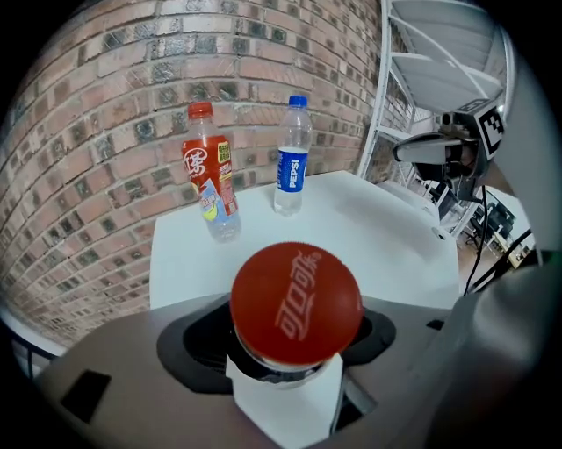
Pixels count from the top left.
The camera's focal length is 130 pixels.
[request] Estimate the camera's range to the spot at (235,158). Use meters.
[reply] 0.341 meters
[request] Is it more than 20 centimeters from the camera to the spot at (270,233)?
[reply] Yes
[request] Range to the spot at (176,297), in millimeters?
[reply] 165 millimeters
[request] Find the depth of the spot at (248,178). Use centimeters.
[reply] 39.8 centimeters
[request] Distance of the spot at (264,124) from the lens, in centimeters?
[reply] 32.7 centimeters
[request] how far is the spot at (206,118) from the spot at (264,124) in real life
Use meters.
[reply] 0.260 meters
